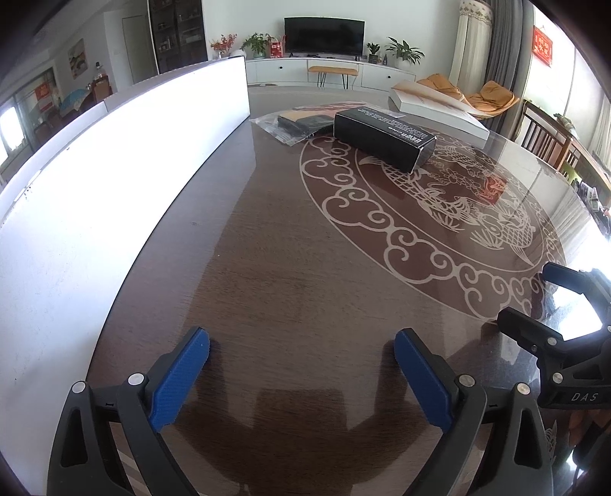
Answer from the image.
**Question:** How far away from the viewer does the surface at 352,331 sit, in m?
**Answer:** Depth: 0.119 meters.

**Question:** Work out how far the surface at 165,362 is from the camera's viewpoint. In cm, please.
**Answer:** I'd say 7.7 centimeters.

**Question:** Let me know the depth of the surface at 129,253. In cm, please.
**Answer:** The camera is 13.8 centimeters from the surface at 129,253.

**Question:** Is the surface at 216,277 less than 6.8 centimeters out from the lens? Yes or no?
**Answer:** No.

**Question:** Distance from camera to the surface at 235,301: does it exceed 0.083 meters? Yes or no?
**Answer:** Yes.

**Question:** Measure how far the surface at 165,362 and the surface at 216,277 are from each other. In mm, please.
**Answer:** Close to 69 millimeters.

